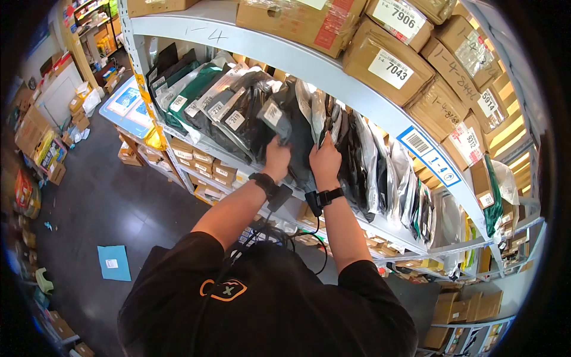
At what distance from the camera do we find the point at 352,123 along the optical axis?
0.548m

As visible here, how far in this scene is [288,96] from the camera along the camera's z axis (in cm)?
49.1

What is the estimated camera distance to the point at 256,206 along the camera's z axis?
0.411 metres

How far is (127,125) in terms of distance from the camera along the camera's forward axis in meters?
0.649

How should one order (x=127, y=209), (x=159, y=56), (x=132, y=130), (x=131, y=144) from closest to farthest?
(x=159, y=56) < (x=132, y=130) < (x=131, y=144) < (x=127, y=209)

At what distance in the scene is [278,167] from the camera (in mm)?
465

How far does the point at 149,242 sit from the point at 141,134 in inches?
37.15

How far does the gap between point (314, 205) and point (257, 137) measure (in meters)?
0.260

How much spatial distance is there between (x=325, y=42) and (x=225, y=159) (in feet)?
1.587

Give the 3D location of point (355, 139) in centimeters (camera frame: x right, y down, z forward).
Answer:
(26.1, -12.0, 53.1)

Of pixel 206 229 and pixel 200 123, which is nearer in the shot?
pixel 206 229

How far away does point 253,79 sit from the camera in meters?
0.586

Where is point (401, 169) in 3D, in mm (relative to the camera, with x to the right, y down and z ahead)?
(523, -32, 611)

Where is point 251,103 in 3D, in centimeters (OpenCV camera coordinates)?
(-6.9, -22.9, 53.4)

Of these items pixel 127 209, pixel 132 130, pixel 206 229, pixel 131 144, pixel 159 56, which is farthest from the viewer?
pixel 127 209

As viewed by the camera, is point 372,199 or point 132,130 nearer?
point 372,199

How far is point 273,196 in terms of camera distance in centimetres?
43.2

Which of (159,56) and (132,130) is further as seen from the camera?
(132,130)

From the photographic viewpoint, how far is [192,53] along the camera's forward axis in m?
0.546

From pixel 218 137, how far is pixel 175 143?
31.9cm

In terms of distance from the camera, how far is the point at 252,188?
0.413 metres

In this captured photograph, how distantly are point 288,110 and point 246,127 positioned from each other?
0.132 meters

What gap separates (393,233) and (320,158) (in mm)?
549
